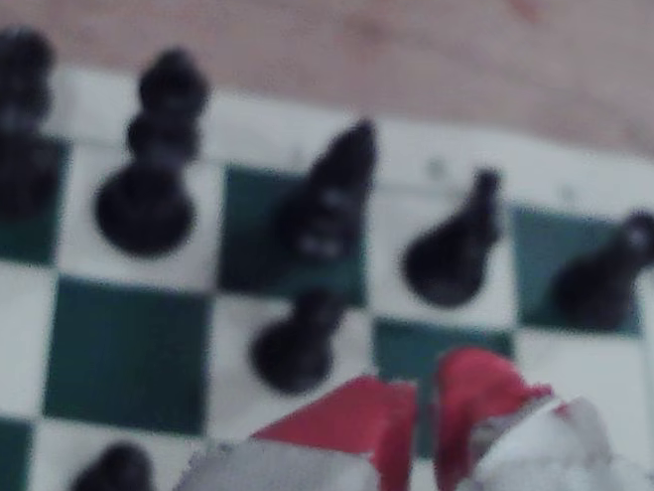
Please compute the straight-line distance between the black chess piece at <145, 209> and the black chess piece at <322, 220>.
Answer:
4.3 cm
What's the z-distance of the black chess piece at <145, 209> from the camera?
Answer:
27.9 cm
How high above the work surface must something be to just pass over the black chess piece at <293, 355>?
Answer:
3.0 cm
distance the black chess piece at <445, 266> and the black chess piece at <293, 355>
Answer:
4.5 cm
